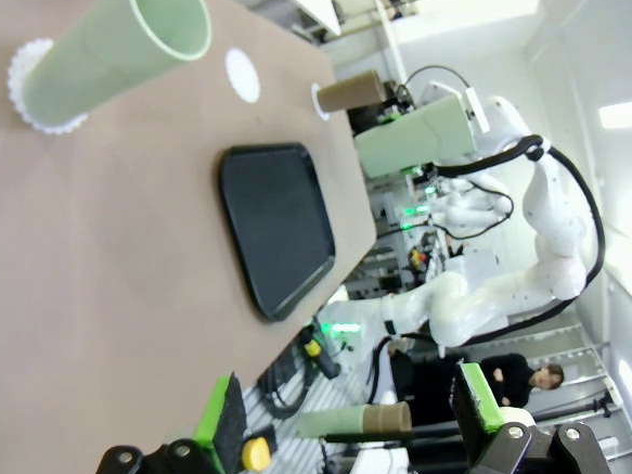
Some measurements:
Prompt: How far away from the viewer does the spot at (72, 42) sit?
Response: Roughly 21.8 cm

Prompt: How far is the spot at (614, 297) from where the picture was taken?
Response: Roughly 320.8 cm

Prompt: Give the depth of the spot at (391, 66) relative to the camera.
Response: Roughly 350.9 cm

